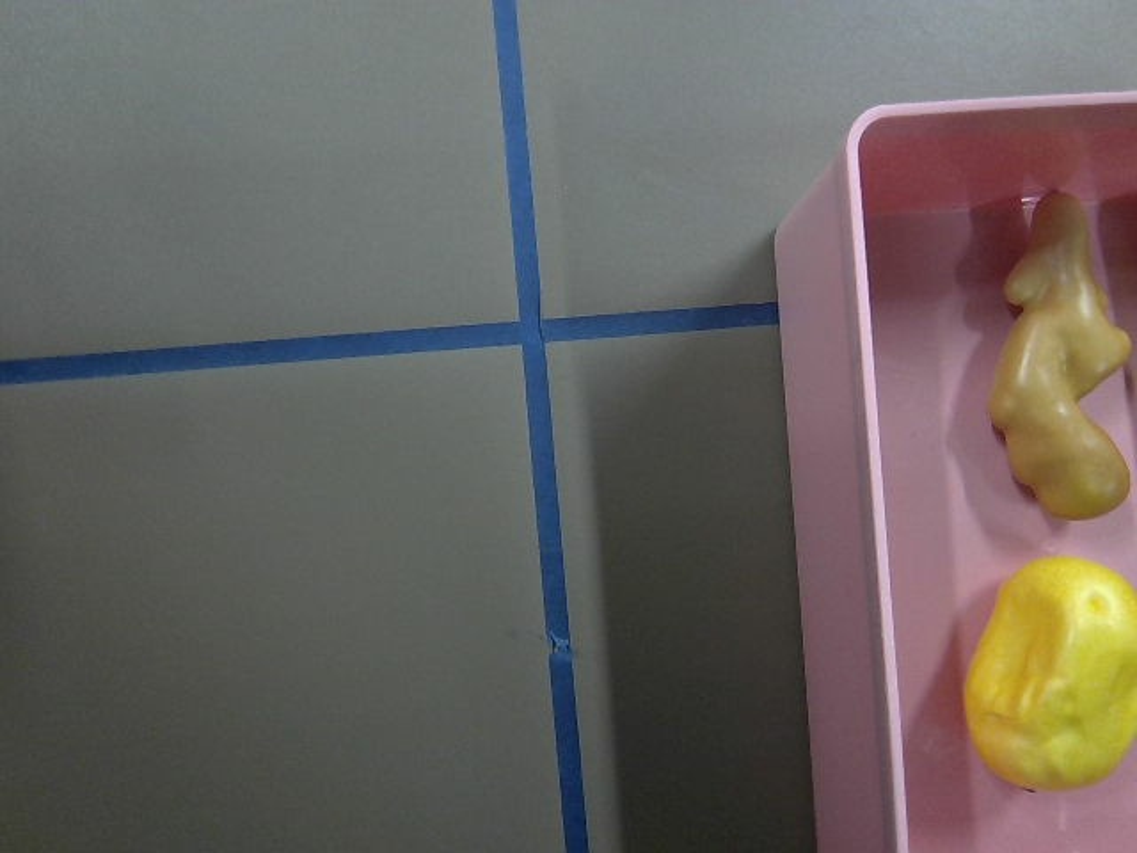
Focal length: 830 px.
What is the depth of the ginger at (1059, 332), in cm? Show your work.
Real size ~ 13.4 cm
Edges: (1057, 516), (1062, 194)
Size in the image = sqrt((1062 - 1057)**2 + (516 - 194)**2) = 322 px
Distance = focal length * real size / size in the image = 830 * 13.4 / 322 = 34.5 cm
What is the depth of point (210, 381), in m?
0.344
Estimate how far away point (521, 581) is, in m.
0.353
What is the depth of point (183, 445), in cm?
34.3
